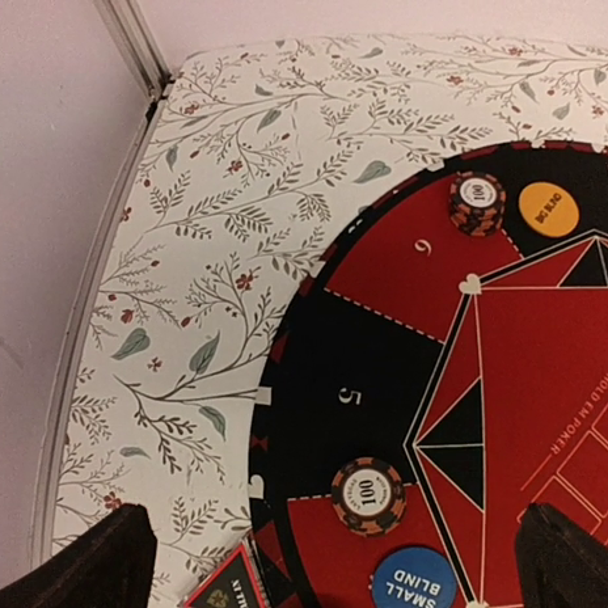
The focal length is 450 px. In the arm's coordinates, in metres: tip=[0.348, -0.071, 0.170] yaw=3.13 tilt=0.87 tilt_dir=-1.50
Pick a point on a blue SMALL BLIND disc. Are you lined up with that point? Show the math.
Blue SMALL BLIND disc: pixel (414, 585)
Where the gripper would land, going straight down: (363, 513)
Error right in the image ≈ 0.029 m
Error up in the image ≈ -0.044 m
Image right, in the arm's axes = (cos(yaw), sin(yaw)) = (cos(3.13), sin(3.13)) = (-1.000, 0.012)
Image up, in the arm's axes = (-sin(yaw), cos(yaw)) = (-0.012, -1.000)
Move = error right × image right + error up × image up = 0.029 × (-1.000, 0.012) + (-0.044) × (-0.012, -1.000) = (-0.028, 0.044) m
Goal = tip + move = (0.348, -0.071) + (-0.028, 0.044) = (0.320, -0.027) m
Distance to move = √((-0.028)² + 0.044²) = 0.052 m
Lined up (within 0.02 m)? 0.052 ≥ 0.02, so no
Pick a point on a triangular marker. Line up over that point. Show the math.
Triangular marker: pixel (231, 598)
Where the gripper would land, going straight down: (363, 513)
Error right in the image ≈ -0.077 m
Error up in the image ≈ -0.055 m
Image right, in the arm's axes = (cos(yaw), sin(yaw)) = (cos(3.13), sin(3.13)) = (-1.000, 0.012)
Image up, in the arm's axes = (-sin(yaw), cos(yaw)) = (-0.012, -1.000)
Move = error right × image right + error up × image up = -0.077 × (-1.000, 0.012) + (-0.055) × (-0.012, -1.000) = (0.078, 0.054) m
Goal = tip + move = (0.348, -0.071) + (0.078, 0.054) = (0.426, -0.017) m
Distance to move = √(0.078² + 0.054²) = 0.095 m
Lined up before moving (within 0.02 m)? 0.095 ≥ 0.02, so no
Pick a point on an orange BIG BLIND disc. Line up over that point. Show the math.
Orange BIG BLIND disc: pixel (549, 210)
Where the gripper would land, going straight down: (363, 513)
Error right in the image ≈ 0.146 m
Error up in the image ≈ 0.201 m
Image right, in the arm's axes = (cos(yaw), sin(yaw)) = (cos(3.13), sin(3.13)) = (-1.000, 0.012)
Image up, in the arm's axes = (-sin(yaw), cos(yaw)) = (-0.012, -1.000)
Move = error right × image right + error up × image up = 0.146 × (-1.000, 0.012) + 0.201 × (-0.012, -1.000) = (-0.148, -0.199) m
Goal = tip + move = (0.348, -0.071) + (-0.148, -0.199) = (0.200, -0.270) m
Distance to move = √((-0.148)² + (-0.199)²) = 0.248 m
Lined up before moving (within 0.02 m)? 0.248 ≥ 0.02, so no
